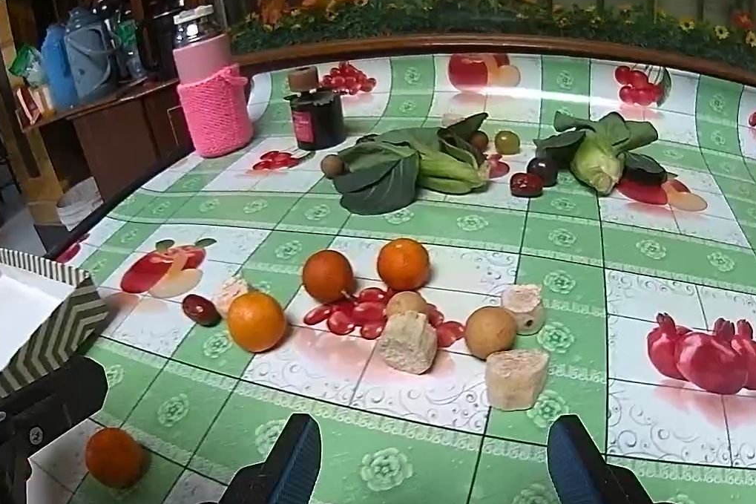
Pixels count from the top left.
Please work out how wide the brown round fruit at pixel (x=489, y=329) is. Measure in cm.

around 2.7 centimetres

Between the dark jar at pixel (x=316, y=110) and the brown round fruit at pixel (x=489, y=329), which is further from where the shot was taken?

the dark jar

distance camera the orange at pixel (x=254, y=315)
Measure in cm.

around 23.9 centimetres

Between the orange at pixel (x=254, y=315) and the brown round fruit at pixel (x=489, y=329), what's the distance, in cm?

around 12.6 centimetres

